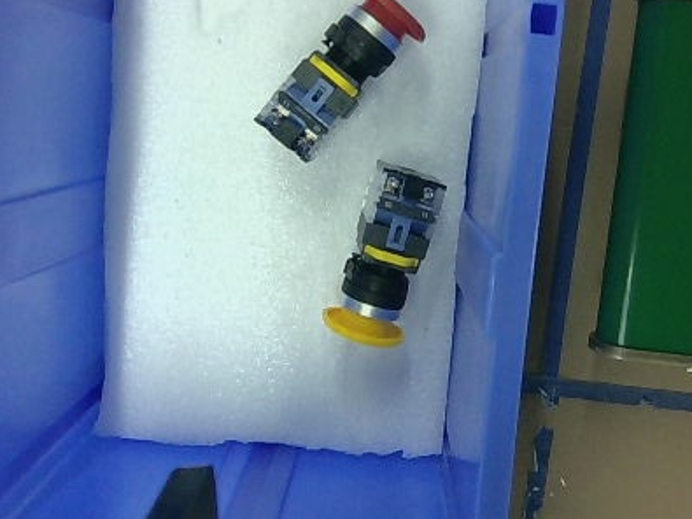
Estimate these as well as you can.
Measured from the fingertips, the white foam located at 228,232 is 0.246 metres away.
